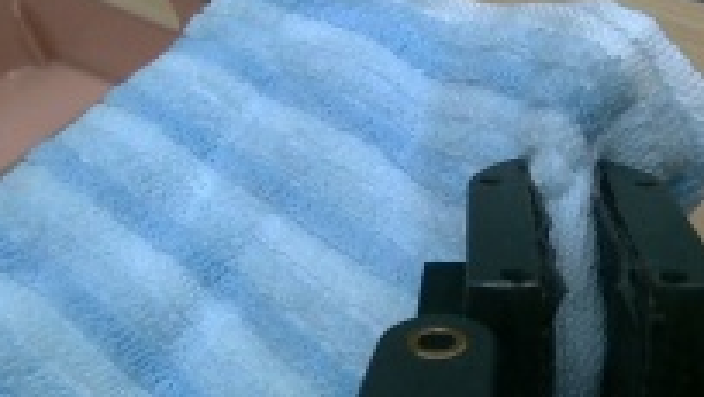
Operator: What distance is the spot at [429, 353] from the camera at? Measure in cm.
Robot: About 6.8 cm
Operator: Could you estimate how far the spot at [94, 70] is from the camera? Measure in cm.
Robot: About 43.2 cm
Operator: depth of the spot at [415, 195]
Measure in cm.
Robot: About 13.1 cm
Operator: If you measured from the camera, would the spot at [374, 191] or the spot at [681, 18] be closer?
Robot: The spot at [374, 191]
